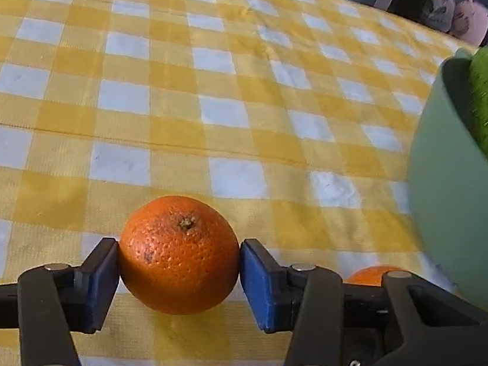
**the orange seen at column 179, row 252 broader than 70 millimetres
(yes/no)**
No

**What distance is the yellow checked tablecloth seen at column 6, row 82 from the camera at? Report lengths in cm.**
24.5 centimetres

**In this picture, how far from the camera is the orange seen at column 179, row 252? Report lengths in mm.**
133 millimetres

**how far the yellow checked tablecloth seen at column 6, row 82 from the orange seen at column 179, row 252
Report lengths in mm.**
168 millimetres

